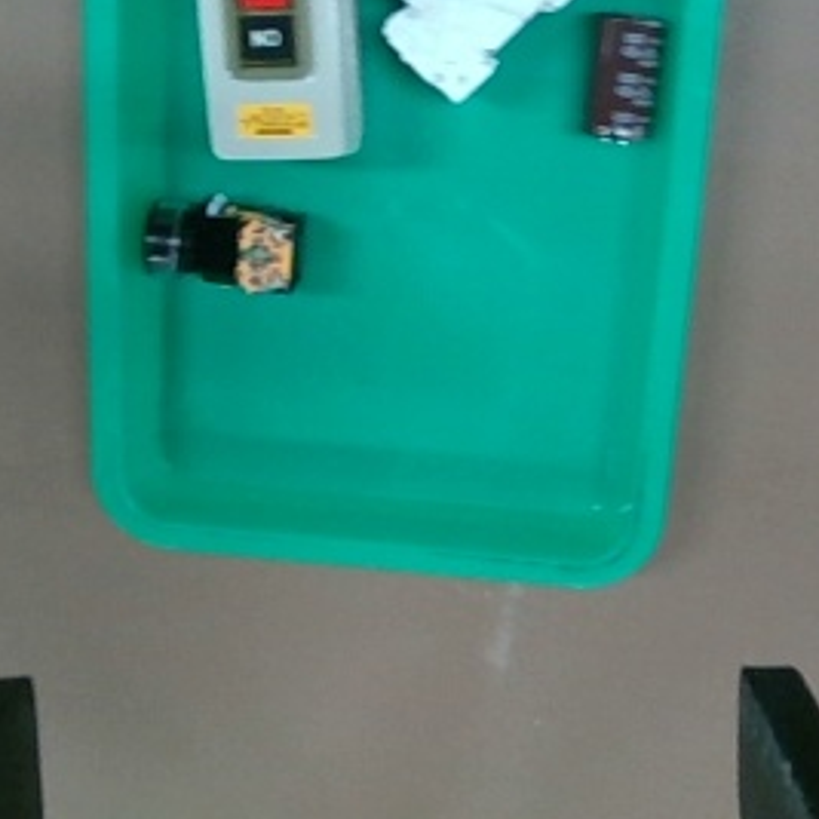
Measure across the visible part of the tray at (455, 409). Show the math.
Actual size ≈ 26.3 cm
Opposite edges: (86, 174), (702, 213)
Size in pixels = √((702 − 86)² + (213 − 174)²) = 617 px
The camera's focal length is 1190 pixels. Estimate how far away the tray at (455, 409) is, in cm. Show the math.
Distance = focal length × actual size / size in pixels = 1190 × 26.3 / 617 = 50.7 cm
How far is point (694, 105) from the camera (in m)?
0.487
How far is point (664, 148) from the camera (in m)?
0.498
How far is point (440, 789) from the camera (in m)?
0.614
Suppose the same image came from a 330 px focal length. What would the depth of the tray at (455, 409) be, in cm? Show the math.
Distance = focal length × actual size / size in pixels = 330 × 26.3 / 617 = 14.1 cm
